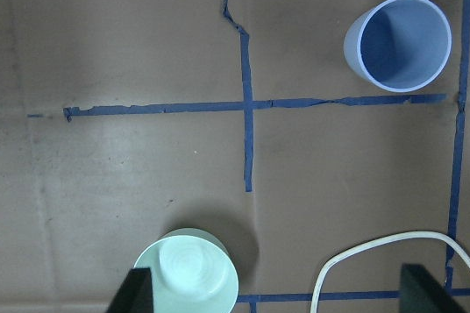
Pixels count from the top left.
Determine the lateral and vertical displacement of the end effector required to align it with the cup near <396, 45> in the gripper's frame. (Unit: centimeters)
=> right 14.8 cm / up 12.0 cm
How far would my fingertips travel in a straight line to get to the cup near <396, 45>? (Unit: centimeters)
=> 33.8 cm
